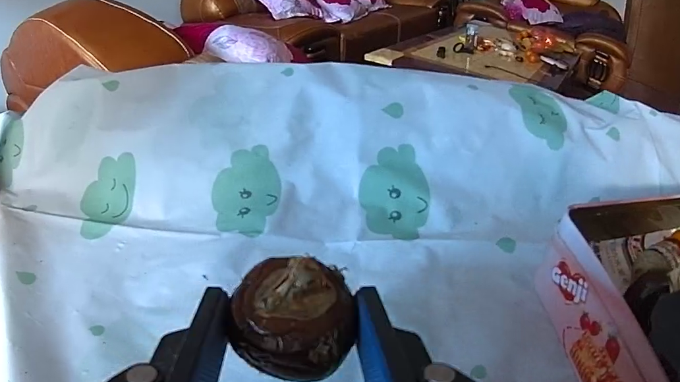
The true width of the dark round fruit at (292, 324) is 0.034 m.
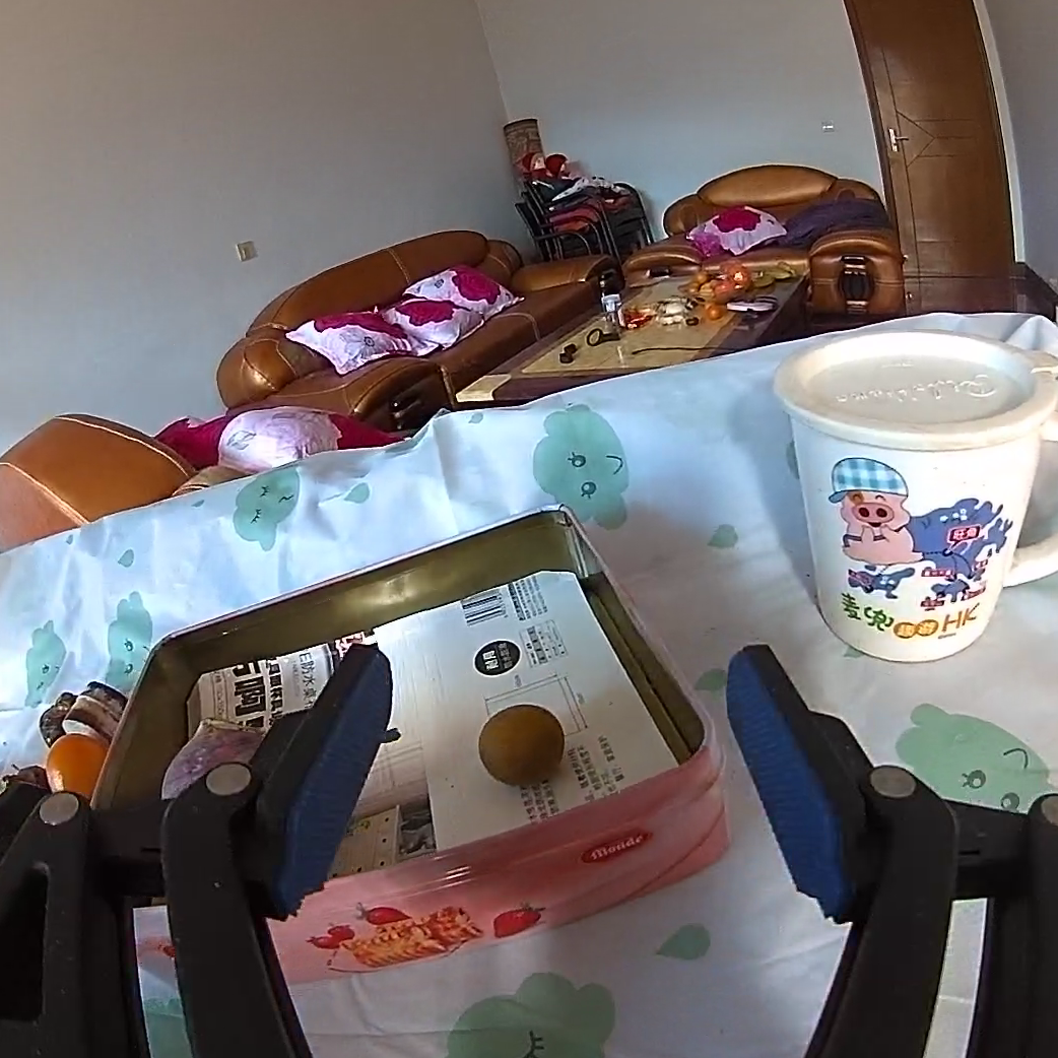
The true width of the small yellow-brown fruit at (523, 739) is 0.027 m.
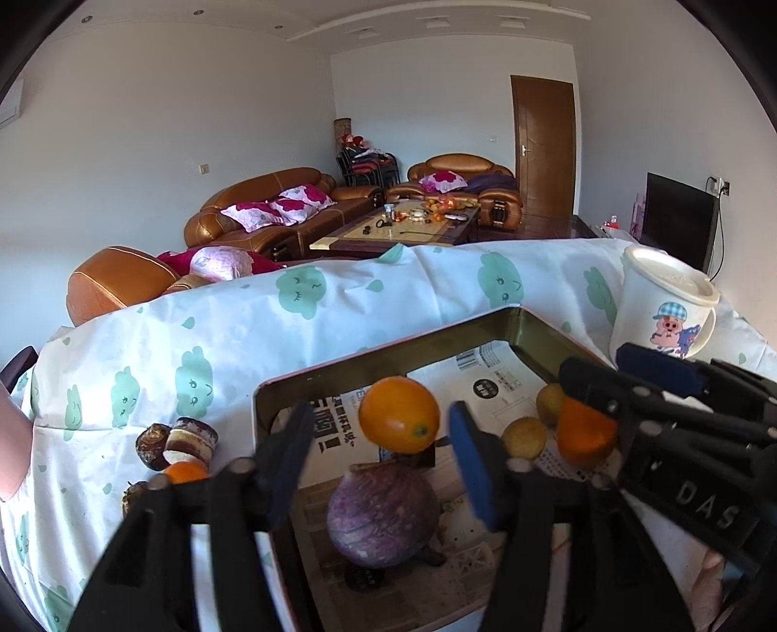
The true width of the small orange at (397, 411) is 0.036 m.
